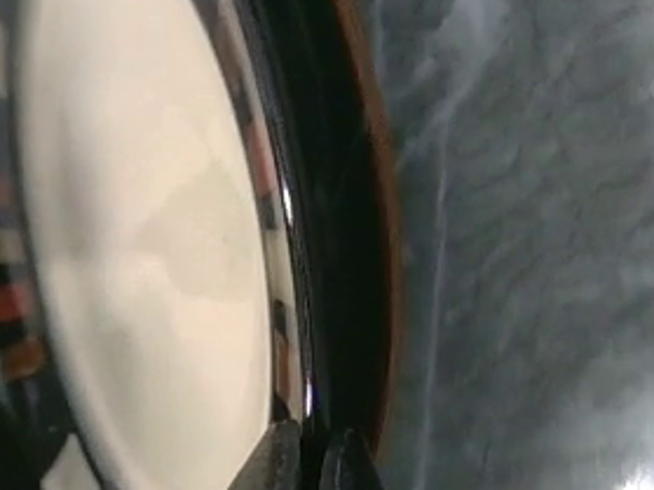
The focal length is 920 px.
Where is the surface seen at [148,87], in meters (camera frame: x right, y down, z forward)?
(-0.042, -0.036, 0.221)

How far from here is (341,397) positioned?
13.6cm

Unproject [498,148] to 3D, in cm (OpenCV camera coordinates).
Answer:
(3.3, -1.8, 18.1)

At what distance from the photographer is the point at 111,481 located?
0.876ft

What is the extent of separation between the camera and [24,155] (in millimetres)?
282

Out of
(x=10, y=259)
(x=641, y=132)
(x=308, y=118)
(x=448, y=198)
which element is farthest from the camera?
(x=10, y=259)

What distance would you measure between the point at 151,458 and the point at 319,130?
0.476 feet

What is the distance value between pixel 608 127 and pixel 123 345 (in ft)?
0.492

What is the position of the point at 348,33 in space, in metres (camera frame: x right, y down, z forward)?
(0.003, -0.031, 0.139)

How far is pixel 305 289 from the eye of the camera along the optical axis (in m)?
0.132

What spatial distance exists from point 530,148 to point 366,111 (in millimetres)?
49

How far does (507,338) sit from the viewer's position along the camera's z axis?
0.608 feet

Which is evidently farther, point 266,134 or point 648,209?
point 648,209

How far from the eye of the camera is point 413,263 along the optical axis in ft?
0.665

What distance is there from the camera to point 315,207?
13.3cm

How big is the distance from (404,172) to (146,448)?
0.110 m

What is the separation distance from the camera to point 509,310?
18.4cm

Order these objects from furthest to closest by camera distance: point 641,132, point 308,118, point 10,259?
point 10,259 > point 641,132 > point 308,118

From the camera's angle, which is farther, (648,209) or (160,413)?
(160,413)

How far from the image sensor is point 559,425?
0.178 m

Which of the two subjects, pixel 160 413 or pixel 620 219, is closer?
pixel 620 219

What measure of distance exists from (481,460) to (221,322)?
6.7cm

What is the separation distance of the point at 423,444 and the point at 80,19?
0.441 feet
